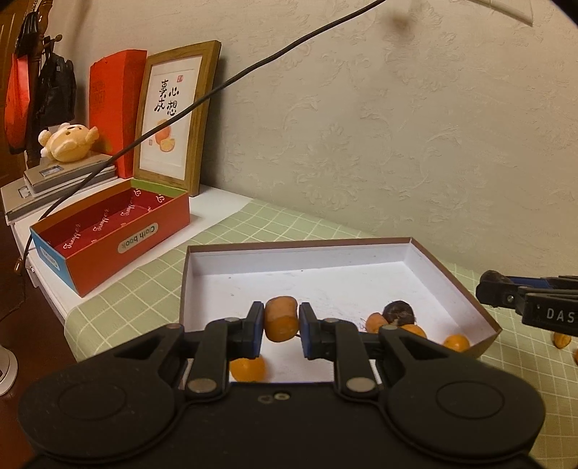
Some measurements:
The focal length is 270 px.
Q1. Please tell me the depth of the small orange fruit located at x=281, y=318 as seen from the camera. Reply in plain English.
A1. The small orange fruit located at x=281, y=318 sits about 0.14 m away.

Q2. Which one is more in the foreground, point x=136, y=89 or point x=214, y=260? Reply in plain English.
A2. That's point x=214, y=260.

Q3. Tell me how far it is between point x=386, y=84 and the shallow white box located at x=361, y=248. Reply in plain English.
A3. Close to 0.29 m.

Q4. what is distance of the shallow white box located at x=361, y=248 to the camera
Reply in plain English.
A4. 0.38 m, roughly.

